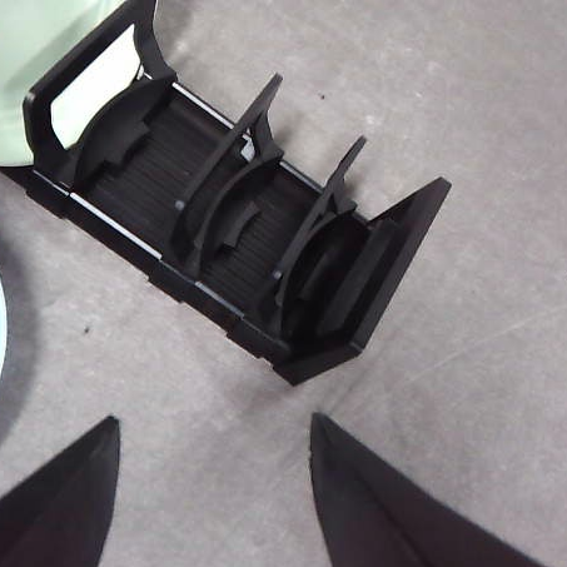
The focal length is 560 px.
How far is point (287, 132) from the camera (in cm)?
38.7
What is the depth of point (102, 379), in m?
0.299
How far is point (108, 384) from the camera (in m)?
0.299
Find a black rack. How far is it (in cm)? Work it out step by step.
Pixel: (188, 190)
Opposite edges: (44, 77), (390, 295)
Apparent size = sqrt((390 - 44)^2 + (295 - 77)^2) = 409 px
Physical size ≈ 19.2 cm
Distance = focal length * physical size / apparent size = 560 * 19.2 / 409 = 26.3 cm
